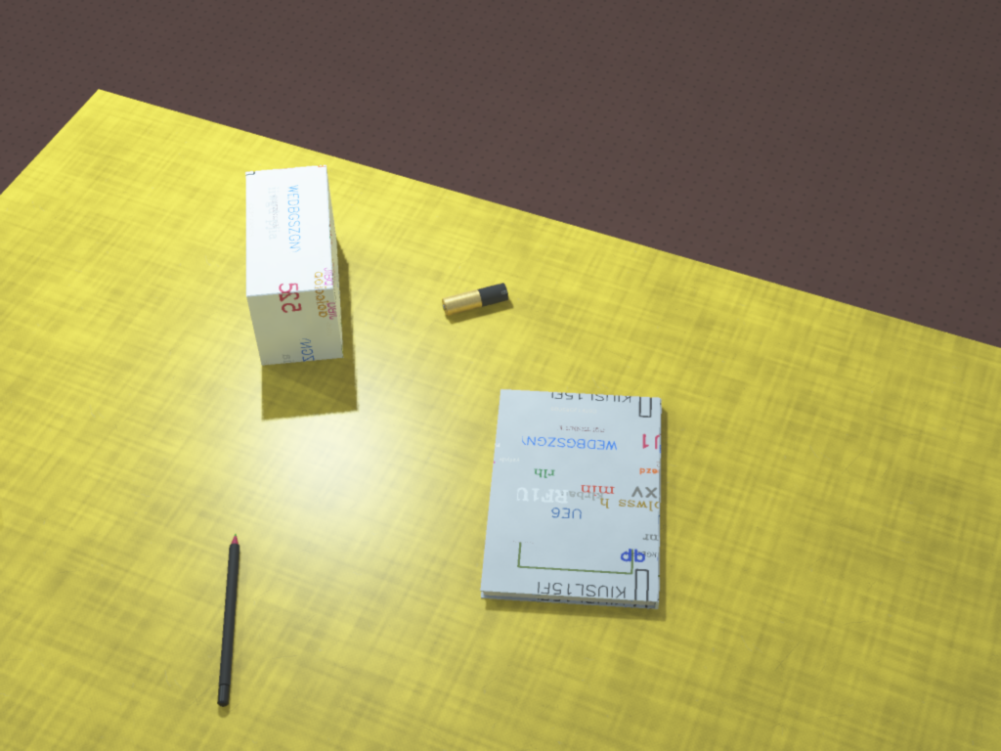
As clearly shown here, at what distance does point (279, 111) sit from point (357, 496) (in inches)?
59.92

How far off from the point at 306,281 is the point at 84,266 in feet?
0.748

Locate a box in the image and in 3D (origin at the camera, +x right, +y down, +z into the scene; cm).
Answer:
[292, 265], at (-15.0, -7.9, 104.6)

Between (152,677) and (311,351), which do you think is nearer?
(152,677)

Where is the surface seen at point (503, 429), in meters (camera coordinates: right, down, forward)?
(0.002, 0.039, 1.033)

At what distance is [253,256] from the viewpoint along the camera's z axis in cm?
105.2

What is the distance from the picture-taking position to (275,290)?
1.030 meters

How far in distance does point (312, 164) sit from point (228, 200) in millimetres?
79

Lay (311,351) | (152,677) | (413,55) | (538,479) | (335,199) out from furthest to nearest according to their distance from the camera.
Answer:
(413,55) → (335,199) → (311,351) → (538,479) → (152,677)

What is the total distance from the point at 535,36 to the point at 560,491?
1675 millimetres

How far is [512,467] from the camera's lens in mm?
1012

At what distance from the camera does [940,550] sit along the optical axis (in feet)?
3.200

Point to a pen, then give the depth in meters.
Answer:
(229, 624), 0.938 meters

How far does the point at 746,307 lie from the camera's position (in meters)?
1.118

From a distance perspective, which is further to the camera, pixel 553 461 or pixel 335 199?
pixel 335 199

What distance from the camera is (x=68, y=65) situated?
98.43 inches

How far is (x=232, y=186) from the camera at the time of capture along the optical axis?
3.979 ft

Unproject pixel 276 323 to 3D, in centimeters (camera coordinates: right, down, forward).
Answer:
(-16.3, -3.8, 105.2)

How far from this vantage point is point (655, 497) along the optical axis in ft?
3.262
